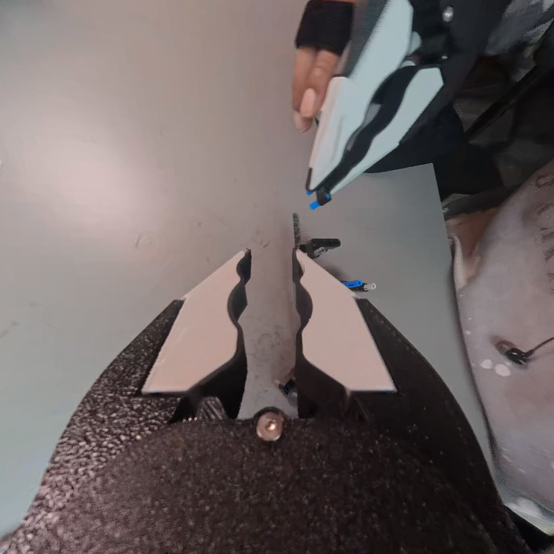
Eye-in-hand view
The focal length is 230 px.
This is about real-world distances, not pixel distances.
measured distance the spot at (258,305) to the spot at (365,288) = 3.9 inches
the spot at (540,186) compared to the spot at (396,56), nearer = the spot at (396,56)
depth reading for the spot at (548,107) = 49.9 inches
